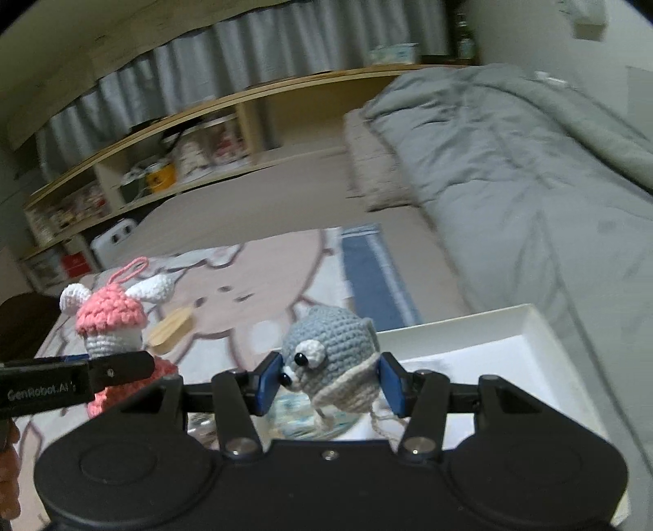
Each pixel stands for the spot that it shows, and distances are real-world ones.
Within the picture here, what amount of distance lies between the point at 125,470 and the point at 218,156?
1.256 meters

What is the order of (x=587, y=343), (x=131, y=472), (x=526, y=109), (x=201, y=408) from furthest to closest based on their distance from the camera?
(x=526, y=109)
(x=587, y=343)
(x=201, y=408)
(x=131, y=472)

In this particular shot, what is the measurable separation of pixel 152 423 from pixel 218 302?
467 millimetres

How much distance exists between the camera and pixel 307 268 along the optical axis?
0.510 meters

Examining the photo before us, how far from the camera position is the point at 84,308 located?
14.7 cm

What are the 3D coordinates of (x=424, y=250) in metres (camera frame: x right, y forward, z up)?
(0.168, 0.547, 0.060)

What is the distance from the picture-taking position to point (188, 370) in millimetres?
388

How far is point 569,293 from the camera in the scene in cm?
26.5

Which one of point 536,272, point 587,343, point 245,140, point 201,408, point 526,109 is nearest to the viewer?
point 201,408

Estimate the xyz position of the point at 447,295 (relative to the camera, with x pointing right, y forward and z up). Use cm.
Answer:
(17.4, 44.5, -1.9)

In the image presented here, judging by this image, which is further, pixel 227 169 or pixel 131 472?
pixel 227 169

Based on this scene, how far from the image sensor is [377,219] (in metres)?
0.671

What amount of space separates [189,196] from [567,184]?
1.122m

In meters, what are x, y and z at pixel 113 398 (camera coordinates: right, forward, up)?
(-0.128, 0.132, -0.067)

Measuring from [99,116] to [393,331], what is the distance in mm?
1753

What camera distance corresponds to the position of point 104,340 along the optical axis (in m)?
0.142

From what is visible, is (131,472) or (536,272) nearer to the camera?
(131,472)

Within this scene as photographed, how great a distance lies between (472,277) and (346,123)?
0.670 meters

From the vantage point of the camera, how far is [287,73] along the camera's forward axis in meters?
1.084

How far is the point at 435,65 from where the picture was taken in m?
0.834

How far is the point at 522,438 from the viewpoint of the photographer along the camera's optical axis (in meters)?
0.051

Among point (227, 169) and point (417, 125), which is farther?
point (227, 169)

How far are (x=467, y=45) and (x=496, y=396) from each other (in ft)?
4.519
